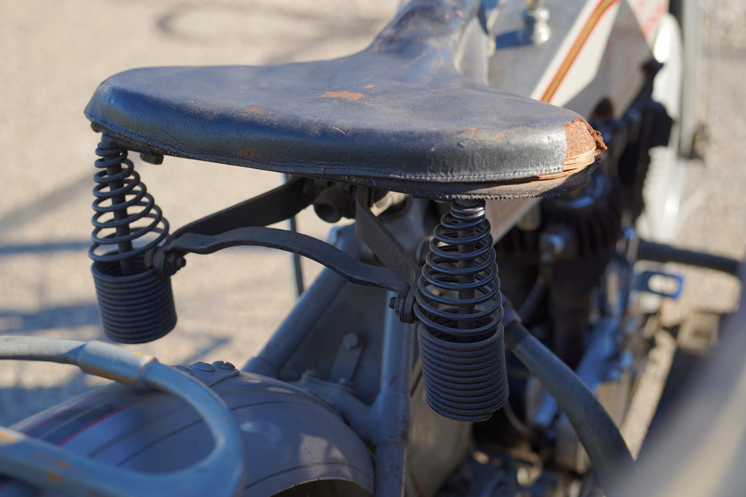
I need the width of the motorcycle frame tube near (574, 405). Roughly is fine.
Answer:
The motorcycle frame tube near (574, 405): about 29 mm.
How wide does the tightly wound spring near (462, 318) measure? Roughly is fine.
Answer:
Just about 62 mm.
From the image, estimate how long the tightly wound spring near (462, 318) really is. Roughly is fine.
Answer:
161 mm.
